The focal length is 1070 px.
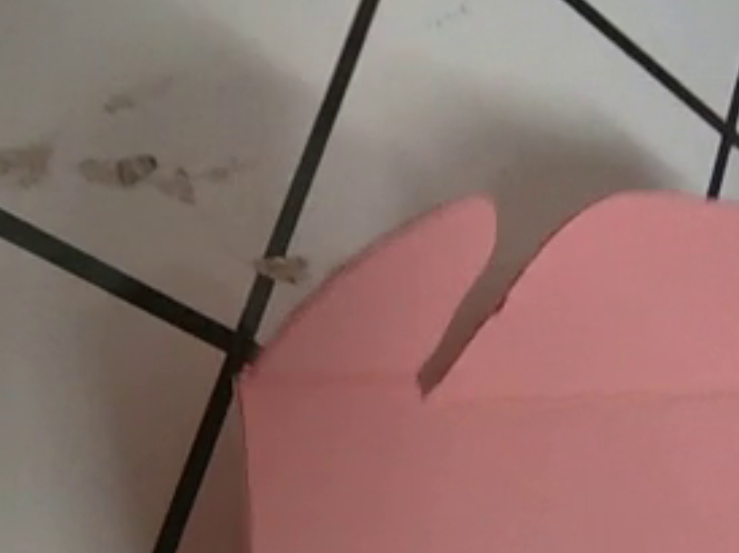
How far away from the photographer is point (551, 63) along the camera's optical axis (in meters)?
0.226

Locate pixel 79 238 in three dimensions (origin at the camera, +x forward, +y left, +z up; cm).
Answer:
(16.0, 4.4, 0.6)

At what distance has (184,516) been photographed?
166 mm

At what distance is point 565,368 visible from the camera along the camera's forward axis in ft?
0.646

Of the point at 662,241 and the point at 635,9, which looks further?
the point at 635,9

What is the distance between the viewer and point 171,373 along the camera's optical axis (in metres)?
0.167

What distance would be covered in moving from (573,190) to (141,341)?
0.103m

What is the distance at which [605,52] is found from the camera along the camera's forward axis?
23.6cm

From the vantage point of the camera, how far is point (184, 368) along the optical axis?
16.9cm

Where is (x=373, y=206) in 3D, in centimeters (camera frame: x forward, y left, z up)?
(19.5, 0.0, 1.2)

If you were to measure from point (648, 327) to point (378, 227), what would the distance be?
0.052 m

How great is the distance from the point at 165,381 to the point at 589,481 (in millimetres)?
86

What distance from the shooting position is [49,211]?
0.517 feet

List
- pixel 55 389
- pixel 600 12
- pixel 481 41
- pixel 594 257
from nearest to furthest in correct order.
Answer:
pixel 55 389 < pixel 594 257 < pixel 481 41 < pixel 600 12

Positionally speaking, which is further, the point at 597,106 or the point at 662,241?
the point at 597,106

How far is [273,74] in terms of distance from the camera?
0.185 metres

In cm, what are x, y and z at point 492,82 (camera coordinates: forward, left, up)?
(21.6, -2.3, 3.8)

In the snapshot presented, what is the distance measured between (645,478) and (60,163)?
12.6 centimetres

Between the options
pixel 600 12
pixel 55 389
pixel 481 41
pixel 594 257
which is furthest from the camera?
pixel 600 12

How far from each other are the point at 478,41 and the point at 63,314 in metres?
0.102

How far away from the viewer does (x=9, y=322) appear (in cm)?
15.2
